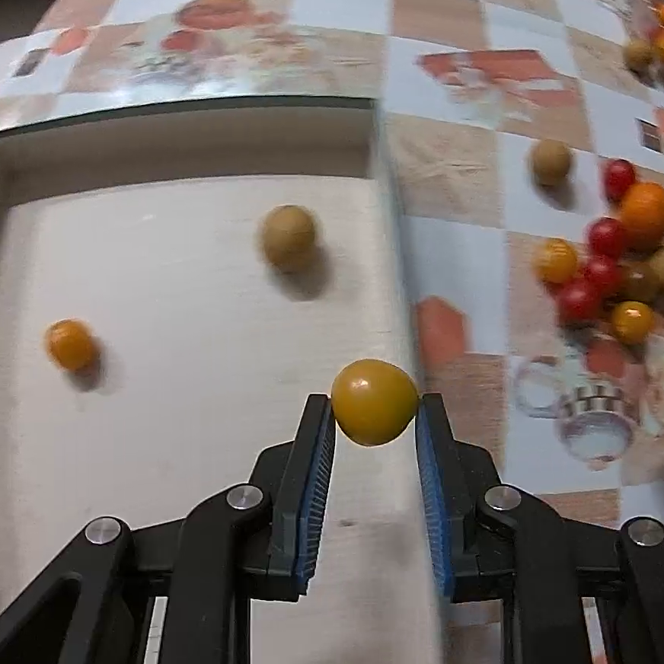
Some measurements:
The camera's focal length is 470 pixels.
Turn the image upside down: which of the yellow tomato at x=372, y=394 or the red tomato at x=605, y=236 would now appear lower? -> the red tomato
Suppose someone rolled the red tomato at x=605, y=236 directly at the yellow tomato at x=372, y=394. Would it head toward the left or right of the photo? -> left
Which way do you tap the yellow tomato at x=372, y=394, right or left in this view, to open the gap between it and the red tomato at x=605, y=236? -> left
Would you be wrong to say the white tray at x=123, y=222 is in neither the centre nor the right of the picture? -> no
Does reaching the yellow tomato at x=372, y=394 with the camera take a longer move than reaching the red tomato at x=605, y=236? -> no
